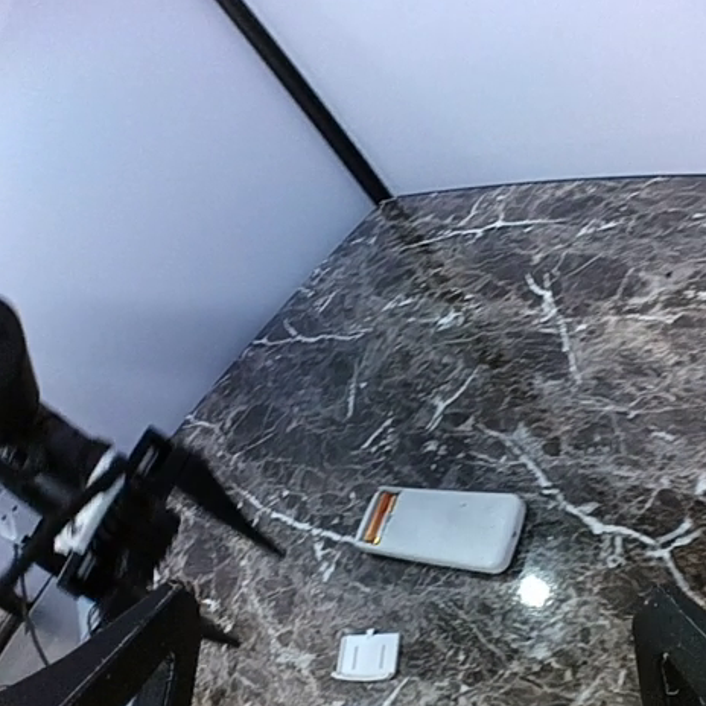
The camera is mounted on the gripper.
Prompt: Determine the displacement, expressed in the gripper frame, that brings the fingertips to the small white battery cover at pixel x=368, y=655. [cm]
Response: Estimate: 3.4 centimetres to the left, 23.5 centimetres down and 13.6 centimetres forward.

